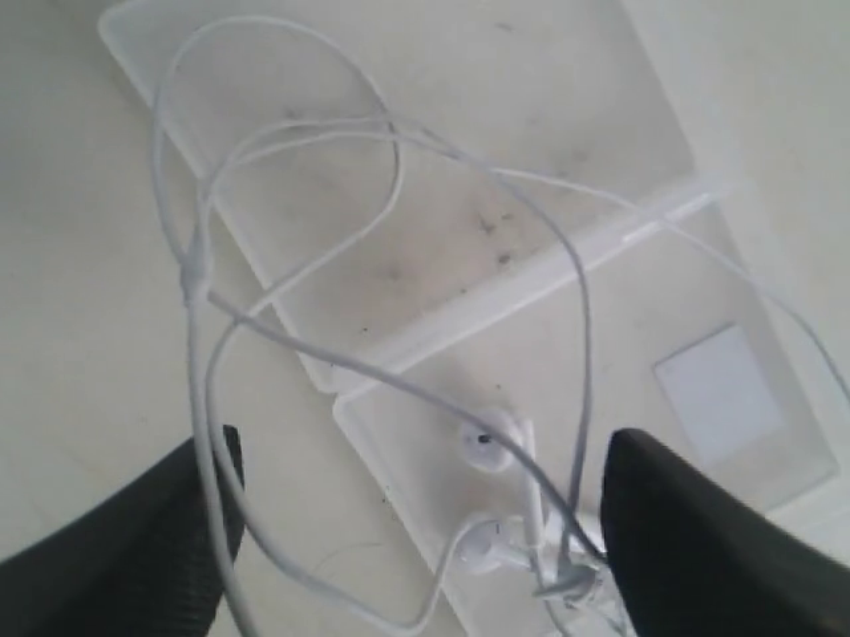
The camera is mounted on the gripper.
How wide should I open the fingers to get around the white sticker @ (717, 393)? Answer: 25 mm
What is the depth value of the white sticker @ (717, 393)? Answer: 175 mm
